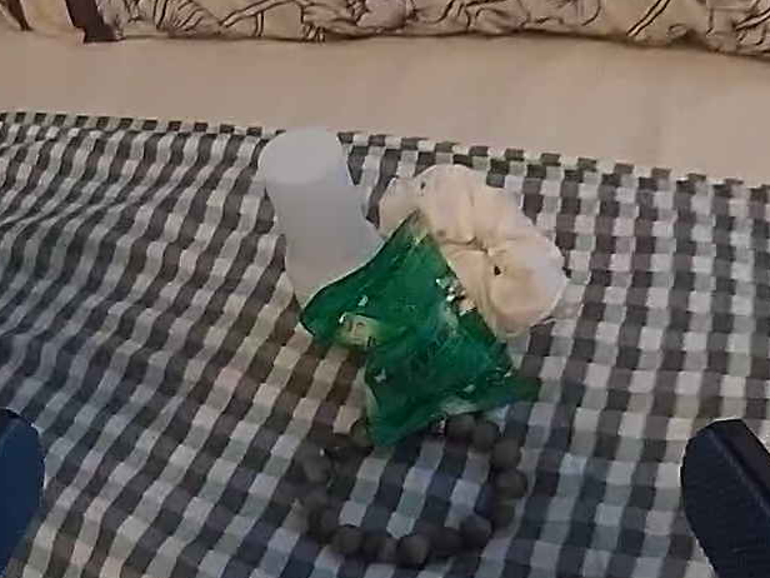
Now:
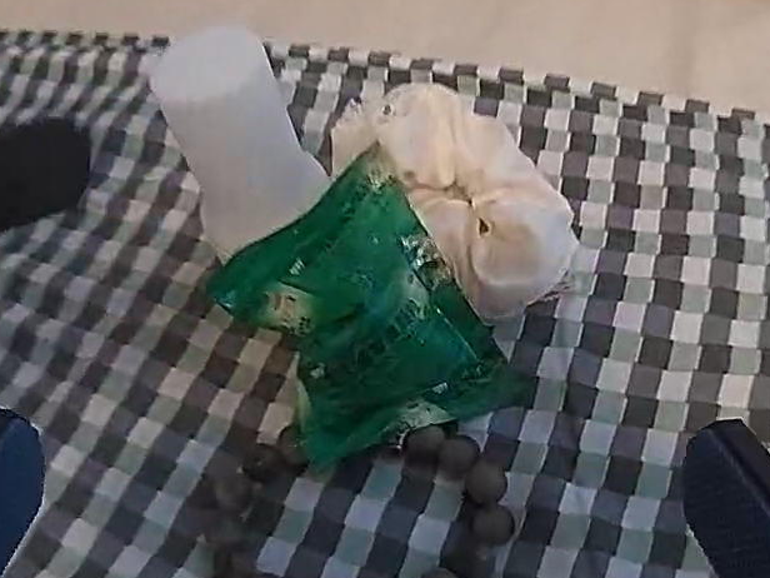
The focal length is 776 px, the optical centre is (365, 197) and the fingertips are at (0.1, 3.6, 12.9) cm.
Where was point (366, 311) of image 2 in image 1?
[415, 331]
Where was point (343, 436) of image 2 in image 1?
[400, 423]
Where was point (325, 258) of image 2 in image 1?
[383, 294]
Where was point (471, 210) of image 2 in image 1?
[487, 258]
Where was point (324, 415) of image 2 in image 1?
[386, 408]
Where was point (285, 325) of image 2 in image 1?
[356, 343]
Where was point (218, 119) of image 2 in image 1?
[306, 196]
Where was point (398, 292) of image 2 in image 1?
[437, 318]
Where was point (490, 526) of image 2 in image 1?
[510, 484]
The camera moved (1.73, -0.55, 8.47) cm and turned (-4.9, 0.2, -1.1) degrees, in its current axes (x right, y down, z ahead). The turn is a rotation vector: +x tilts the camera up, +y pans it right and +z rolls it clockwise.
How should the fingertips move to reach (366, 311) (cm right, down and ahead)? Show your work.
Same point in image 1: (415, 331)
Lens distortion: small
With the camera's turn undone = (415, 331) rotated by (4.9, -0.2, 1.1) degrees = (410, 264)
Shift in y = 264 − 311 = -47 px
Pixels from centre = 264 − 197 = 67 px
Depth = (focal length × move down − pixels from centre × move ahead) / shift = (776 × (-0.55) − 67 × 8.47) / (-47) = (-426.8 − 567.49) / (-47) = -994.29 / (-47) = 21.2 cm
Right of the camera = (x − centre x) × depth / focal length = (366 − 365) × 21.2 / 776 = 0.0 cm
Down from the camera = (y − centre y) × depth / focal length = (311 − 197) × 21.2 / 776 = 3.1 cm
From the fingertips = (right, down, depth) − fingertips = (0.0, 3.1, 21.2) − (0.1, 3.6, 12.9) = (-0.1, -0.5, 8.3) cm
Between the fingers? no
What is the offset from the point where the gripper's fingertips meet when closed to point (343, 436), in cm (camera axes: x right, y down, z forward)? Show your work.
Same point in image 1: (400, 423)
Lens distortion: small
With the camera's turn undone = (400, 423) rotated by (4.9, -0.2, 1.1) degrees = (393, 353)
Shift in y = 353 − 436 = -83 px
Pixels from centre = 353 − 197 = 156 px
Depth = (focal length × move down − pixels from centre × move ahead) / shift = (776 × (-0.55) − 156 × 8.47) / (-83) = (-426.8 − 1321.32) / (-83) = -1748.12 / (-83) = 21.1 cm
Right of the camera ≈ -0.6 cm
Down from the camera ≈ 6.7 cm
From the fingertips = (right, down, depth) − fingertips = (-0.6, 6.7, 21.1) − (0.1, 3.6, 12.9) = (-0.7, 3.1, 8.2) cm
Between the fingers? no
